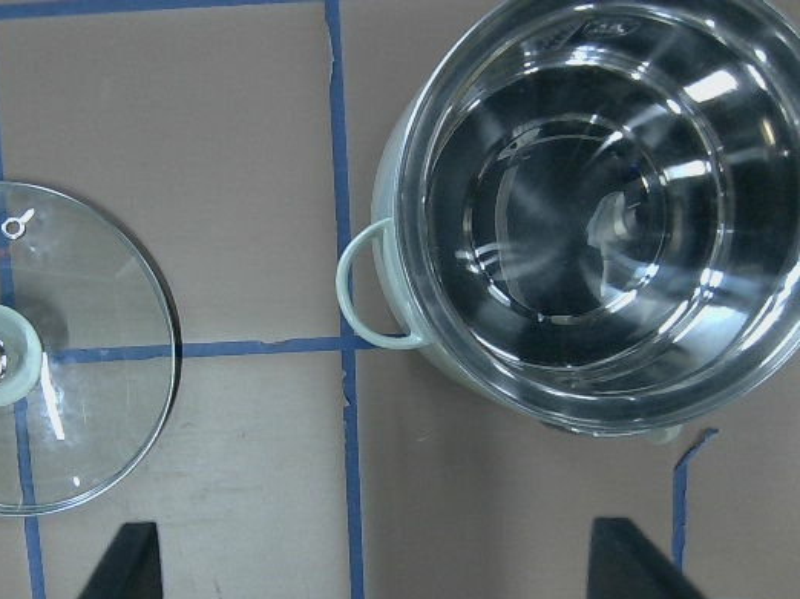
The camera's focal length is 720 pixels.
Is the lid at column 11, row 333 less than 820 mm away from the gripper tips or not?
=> yes
